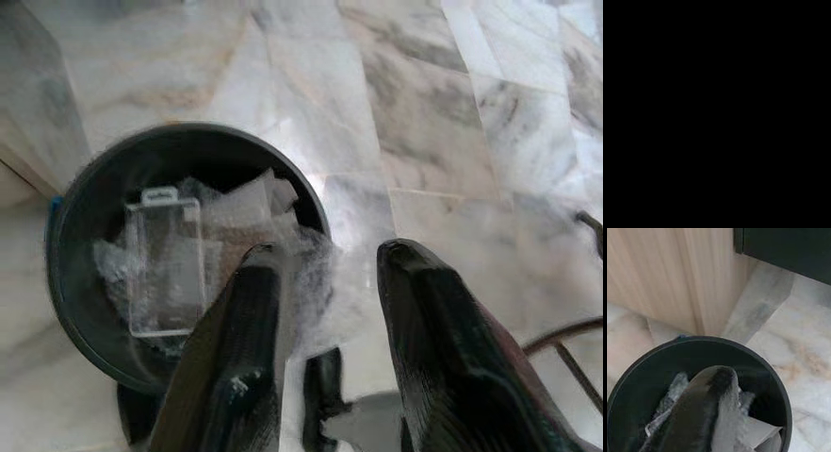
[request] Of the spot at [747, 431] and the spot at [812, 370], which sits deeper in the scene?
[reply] the spot at [812, 370]
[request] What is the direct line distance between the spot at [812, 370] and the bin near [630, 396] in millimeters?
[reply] 438 millimeters
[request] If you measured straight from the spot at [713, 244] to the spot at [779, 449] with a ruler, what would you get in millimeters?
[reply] 372 millimeters
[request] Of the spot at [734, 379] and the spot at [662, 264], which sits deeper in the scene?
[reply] the spot at [662, 264]
